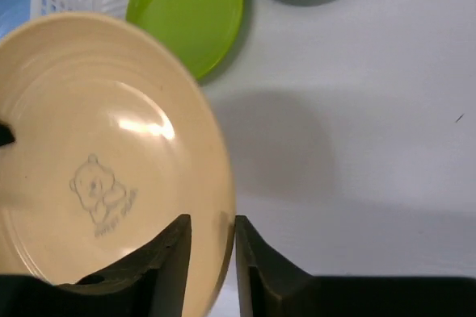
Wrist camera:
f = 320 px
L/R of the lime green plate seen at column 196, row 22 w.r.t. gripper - Left
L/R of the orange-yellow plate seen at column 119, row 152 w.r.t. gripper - Left
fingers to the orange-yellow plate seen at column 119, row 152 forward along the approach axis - 0.054 m
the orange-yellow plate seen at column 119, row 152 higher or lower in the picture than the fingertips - Higher
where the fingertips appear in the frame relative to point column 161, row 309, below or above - Above
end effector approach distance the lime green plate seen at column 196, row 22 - 0.276 m
